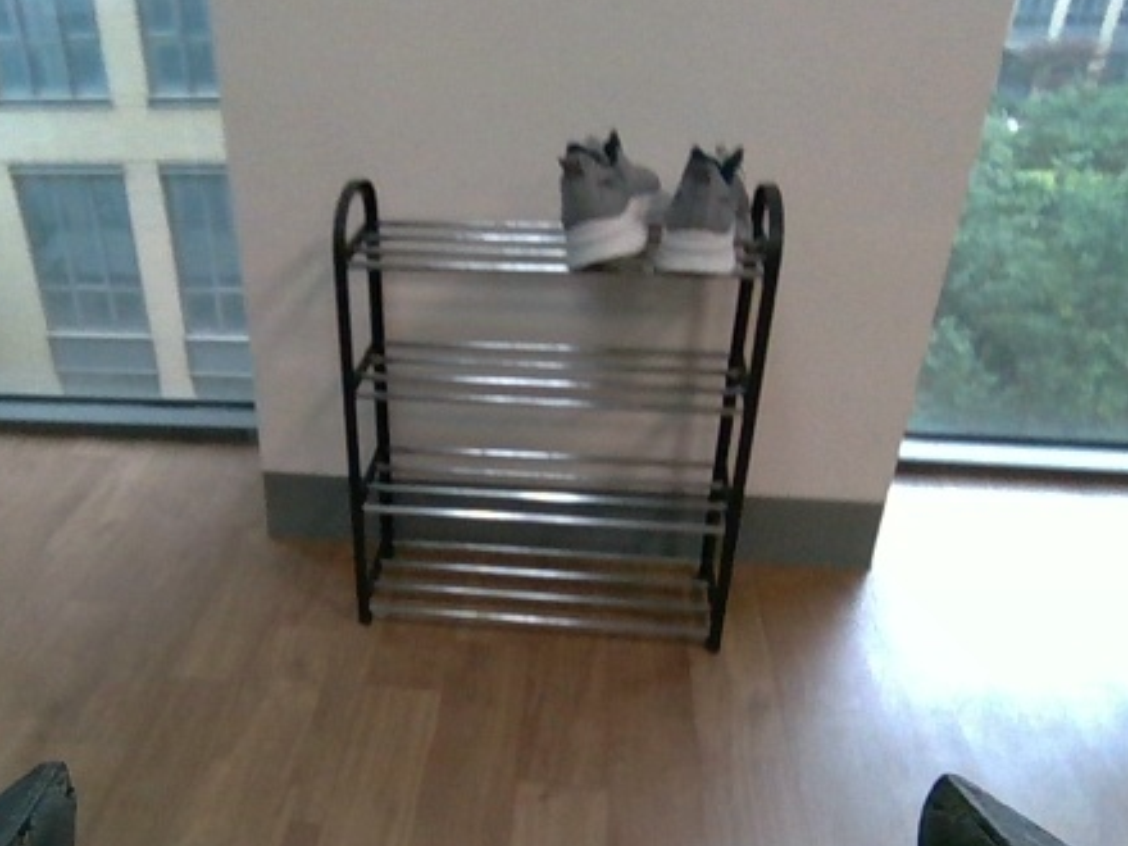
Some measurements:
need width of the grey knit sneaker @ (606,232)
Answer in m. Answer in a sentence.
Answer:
The width of the grey knit sneaker @ (606,232) is 0.072 m.
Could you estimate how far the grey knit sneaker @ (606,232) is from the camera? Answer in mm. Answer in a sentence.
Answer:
The z-distance from the camera to the grey knit sneaker @ (606,232) is 1055 mm.
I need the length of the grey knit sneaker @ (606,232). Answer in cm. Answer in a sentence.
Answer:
The object referred to as the grey knit sneaker @ (606,232) is roughly 11.8 cm long.
